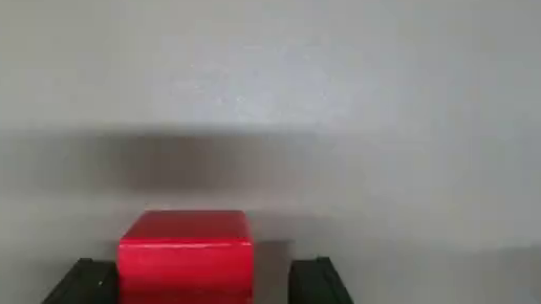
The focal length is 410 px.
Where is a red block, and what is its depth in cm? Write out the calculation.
Pixel: (185, 262)
Edges: (121, 288), (252, 288)
Size in pixels = 252 - 121 = 131 px
Physical size: about 4.6 cm
Distance from the camera = focal length * physical size / size in pixels = 410 * 4.6 / 131 = 14.4 cm
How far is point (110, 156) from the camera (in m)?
0.192
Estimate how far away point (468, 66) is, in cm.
19.7
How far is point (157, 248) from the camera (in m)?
0.141
